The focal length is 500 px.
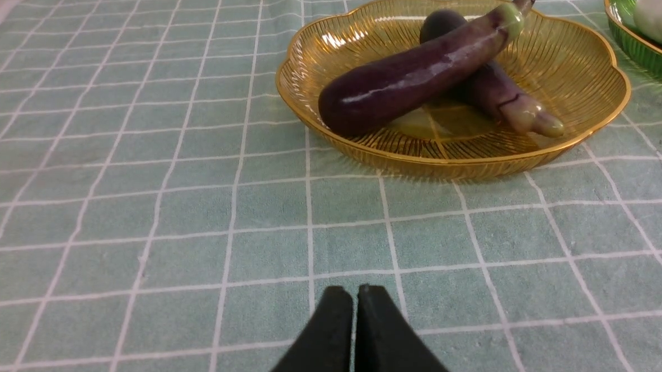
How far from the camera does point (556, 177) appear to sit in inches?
12.77

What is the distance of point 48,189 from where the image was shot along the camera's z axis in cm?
34.6

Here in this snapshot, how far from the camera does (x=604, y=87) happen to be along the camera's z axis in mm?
360

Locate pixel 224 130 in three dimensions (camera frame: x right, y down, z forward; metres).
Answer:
(-0.082, -0.043, 0.391)

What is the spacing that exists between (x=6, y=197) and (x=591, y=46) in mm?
435

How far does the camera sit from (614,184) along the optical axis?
31.7 centimetres

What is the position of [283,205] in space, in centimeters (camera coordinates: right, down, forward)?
(-3.0, 1.2, 32.1)

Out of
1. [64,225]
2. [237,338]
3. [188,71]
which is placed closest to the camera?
[237,338]

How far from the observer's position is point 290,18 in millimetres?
543

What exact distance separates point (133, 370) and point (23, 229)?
0.452 ft

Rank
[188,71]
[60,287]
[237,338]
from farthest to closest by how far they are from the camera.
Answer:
[188,71] > [60,287] > [237,338]

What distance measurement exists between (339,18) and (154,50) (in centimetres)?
19.2

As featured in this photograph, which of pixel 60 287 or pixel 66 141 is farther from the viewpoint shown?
pixel 66 141

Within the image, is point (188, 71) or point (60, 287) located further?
point (188, 71)

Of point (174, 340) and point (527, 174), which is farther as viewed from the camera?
point (527, 174)

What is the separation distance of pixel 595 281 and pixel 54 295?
0.289 m

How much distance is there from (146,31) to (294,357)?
1.728ft

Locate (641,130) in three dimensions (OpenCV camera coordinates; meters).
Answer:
(0.223, -0.040, 0.361)

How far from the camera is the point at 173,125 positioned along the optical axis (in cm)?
40.1

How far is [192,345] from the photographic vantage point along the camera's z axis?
0.249m

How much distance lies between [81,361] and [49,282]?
0.201ft

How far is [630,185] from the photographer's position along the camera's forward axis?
31.6cm

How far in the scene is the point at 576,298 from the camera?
0.255 m
